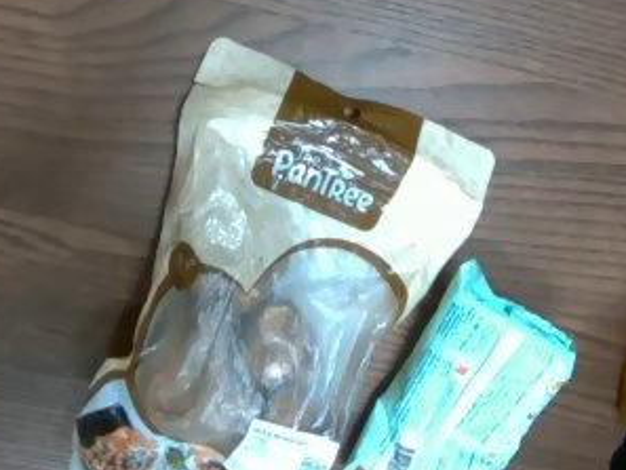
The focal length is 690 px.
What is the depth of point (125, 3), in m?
0.337
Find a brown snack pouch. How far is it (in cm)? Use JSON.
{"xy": [327, 188], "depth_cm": 33.7}
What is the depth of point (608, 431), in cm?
37.7
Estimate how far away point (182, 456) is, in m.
0.335
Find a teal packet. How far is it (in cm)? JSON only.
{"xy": [485, 369], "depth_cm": 33.8}
